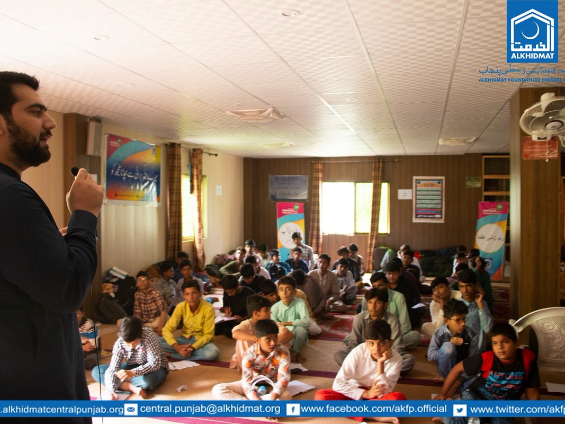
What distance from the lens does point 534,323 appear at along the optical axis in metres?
3.35

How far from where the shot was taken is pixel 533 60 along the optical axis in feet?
11.4

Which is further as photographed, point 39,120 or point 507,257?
point 507,257

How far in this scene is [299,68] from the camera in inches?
149

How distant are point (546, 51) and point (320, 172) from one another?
8186 millimetres

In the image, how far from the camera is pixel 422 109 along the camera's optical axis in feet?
18.1

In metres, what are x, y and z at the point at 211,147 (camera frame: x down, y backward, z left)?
(-1.31, -9.45, 1.45)

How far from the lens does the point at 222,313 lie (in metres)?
6.27

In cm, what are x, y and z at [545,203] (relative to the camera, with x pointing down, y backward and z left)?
(-8, -436, -243)

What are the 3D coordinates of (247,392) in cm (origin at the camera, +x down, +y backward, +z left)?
(133, -342, 26)

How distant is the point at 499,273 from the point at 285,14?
25.8 feet

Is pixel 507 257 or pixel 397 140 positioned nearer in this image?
pixel 397 140

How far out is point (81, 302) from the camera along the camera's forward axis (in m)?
1.00

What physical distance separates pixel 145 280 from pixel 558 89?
4644mm

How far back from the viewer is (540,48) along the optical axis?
10.5ft

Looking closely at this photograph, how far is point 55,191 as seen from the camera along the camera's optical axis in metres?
5.51

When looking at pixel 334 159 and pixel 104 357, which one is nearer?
pixel 104 357

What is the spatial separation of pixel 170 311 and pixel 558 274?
4528mm

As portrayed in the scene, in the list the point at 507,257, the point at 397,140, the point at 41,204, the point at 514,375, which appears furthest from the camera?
the point at 507,257

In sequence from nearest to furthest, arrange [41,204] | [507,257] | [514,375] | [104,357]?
[41,204] → [514,375] → [104,357] → [507,257]

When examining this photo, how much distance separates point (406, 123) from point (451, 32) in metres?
3.68

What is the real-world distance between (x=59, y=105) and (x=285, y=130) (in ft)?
10.6

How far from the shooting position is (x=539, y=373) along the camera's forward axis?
414 cm
